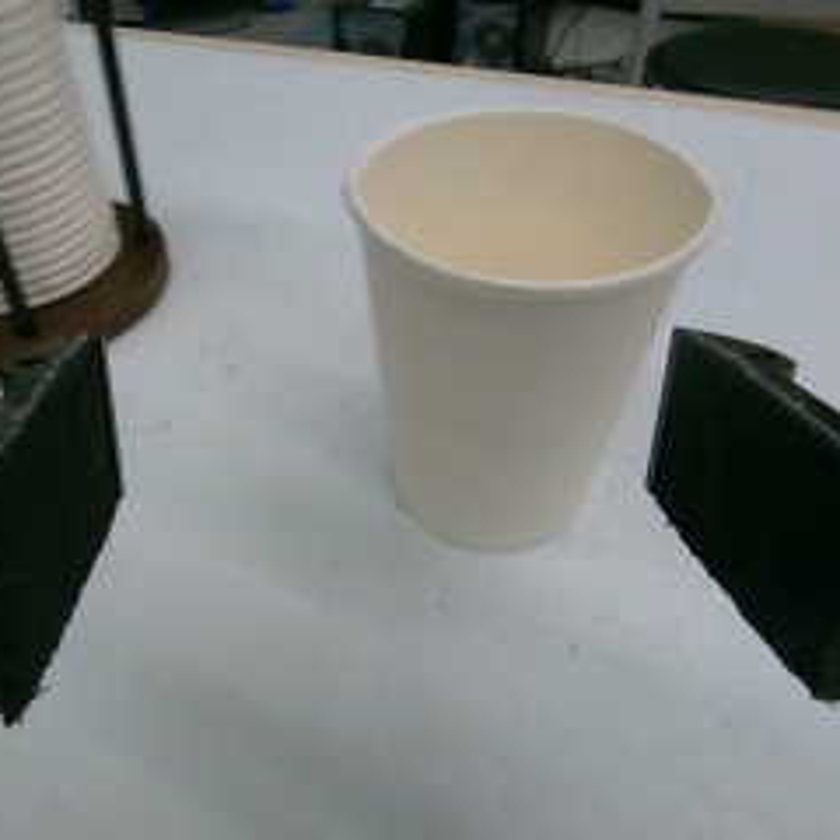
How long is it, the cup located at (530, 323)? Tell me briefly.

Around 0.103m long.

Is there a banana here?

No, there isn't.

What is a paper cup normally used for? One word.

Drinking

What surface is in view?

It is a white tabletop with a few small dark specks.

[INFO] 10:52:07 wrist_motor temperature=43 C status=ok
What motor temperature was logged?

43 C

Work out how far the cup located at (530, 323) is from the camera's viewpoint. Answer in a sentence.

That's 0.140m.

